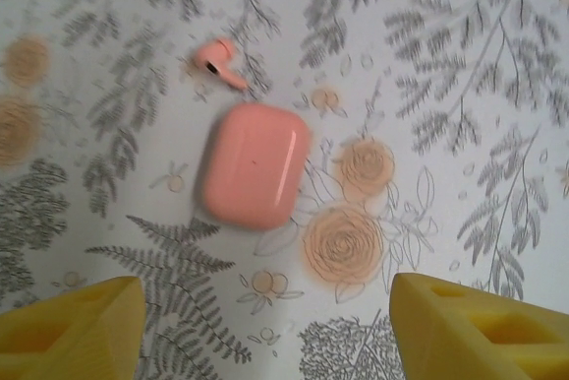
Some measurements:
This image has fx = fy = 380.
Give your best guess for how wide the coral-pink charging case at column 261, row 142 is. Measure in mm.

44 millimetres

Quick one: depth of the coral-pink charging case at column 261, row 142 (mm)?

181 millimetres

